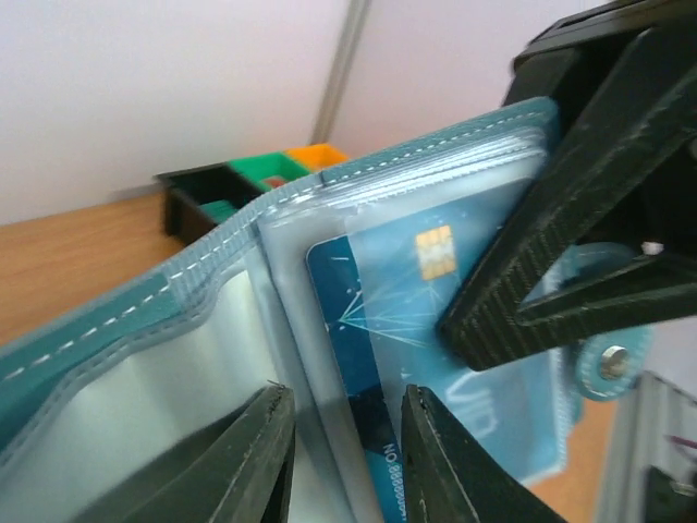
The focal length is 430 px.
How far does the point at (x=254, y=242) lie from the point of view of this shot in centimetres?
It's 8.5 centimeters away.

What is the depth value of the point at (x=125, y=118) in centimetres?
That's 55.6 centimeters.

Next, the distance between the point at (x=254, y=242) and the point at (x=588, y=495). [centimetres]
They're about 53.8 centimeters apart.

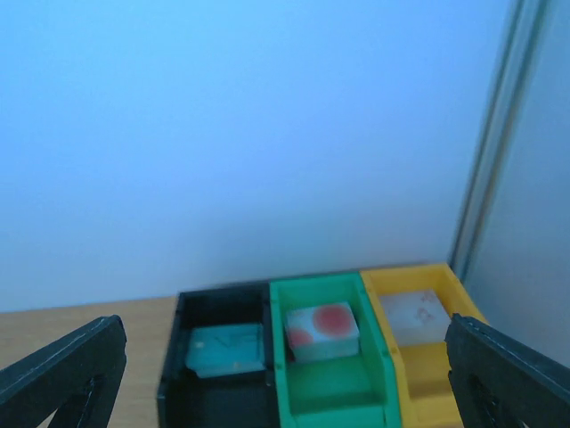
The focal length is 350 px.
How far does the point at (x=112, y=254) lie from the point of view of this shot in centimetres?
It's 51.7 centimeters away.

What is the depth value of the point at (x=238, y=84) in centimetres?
That's 39.8 centimeters.

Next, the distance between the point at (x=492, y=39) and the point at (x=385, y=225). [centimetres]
They're about 26.1 centimeters apart.

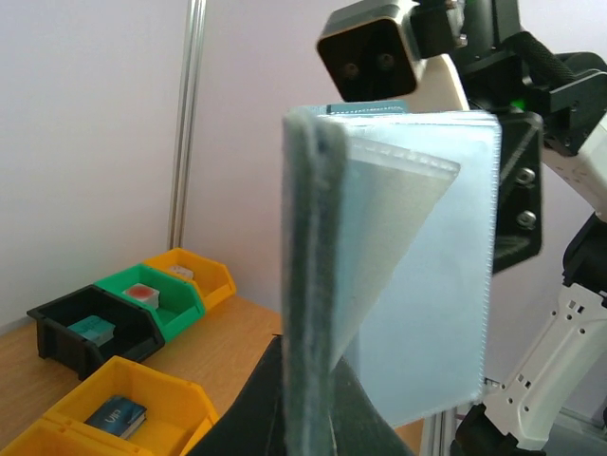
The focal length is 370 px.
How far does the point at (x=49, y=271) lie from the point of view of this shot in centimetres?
It's 68.3 centimeters away.

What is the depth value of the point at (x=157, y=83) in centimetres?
That's 78.2 centimeters.

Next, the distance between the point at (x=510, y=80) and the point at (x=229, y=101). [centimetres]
They're about 69.0 centimeters apart.

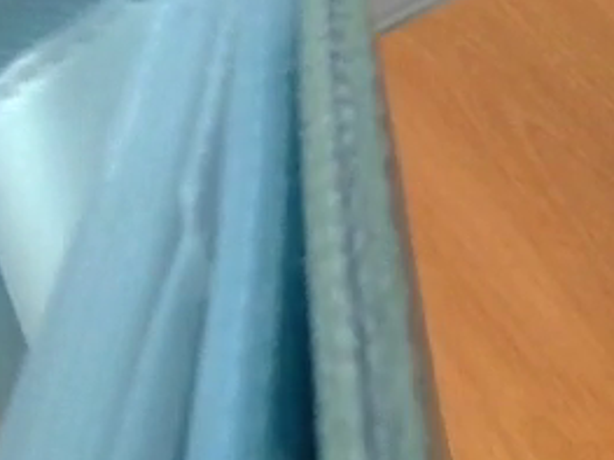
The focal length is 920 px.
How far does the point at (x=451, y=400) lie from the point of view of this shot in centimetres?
It's 46.3 centimeters away.

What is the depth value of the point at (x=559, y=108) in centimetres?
That's 55.9 centimeters.

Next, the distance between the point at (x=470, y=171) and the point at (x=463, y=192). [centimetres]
They're about 1.7 centimeters apart.

